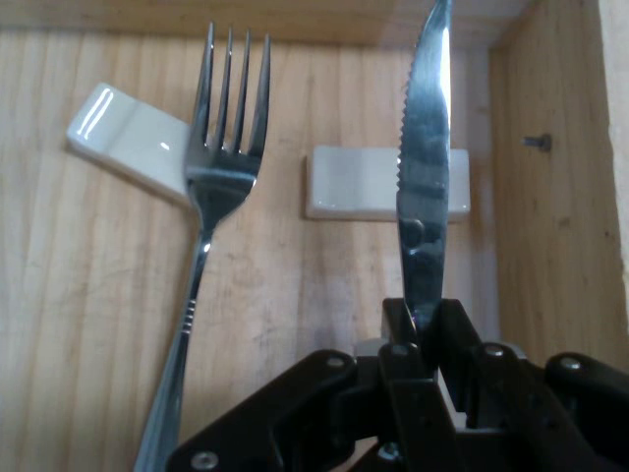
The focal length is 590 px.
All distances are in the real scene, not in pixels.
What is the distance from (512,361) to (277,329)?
0.500ft

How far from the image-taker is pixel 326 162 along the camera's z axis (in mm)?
273

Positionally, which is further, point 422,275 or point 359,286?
point 359,286

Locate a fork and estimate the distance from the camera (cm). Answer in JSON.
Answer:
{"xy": [218, 197], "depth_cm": 26.2}

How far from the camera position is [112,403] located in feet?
0.853

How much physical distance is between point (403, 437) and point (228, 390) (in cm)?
17.4

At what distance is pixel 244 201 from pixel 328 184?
1.68 inches

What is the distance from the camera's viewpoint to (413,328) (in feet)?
0.533

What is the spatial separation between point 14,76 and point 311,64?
0.146 m

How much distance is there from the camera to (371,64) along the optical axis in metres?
0.305

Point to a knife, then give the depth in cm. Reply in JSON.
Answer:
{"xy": [425, 187], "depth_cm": 17.1}

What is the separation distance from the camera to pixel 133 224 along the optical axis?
0.914ft

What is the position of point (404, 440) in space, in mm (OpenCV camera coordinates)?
(15, 34, 100)

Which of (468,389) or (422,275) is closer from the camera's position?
(468,389)

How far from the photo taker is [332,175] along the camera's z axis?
272 mm

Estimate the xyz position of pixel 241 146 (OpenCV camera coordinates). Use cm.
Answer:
(-3.4, -4.1, 27.3)

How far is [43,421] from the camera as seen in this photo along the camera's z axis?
0.257 metres

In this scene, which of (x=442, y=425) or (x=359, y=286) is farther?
(x=359, y=286)

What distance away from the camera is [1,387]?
26.0 cm
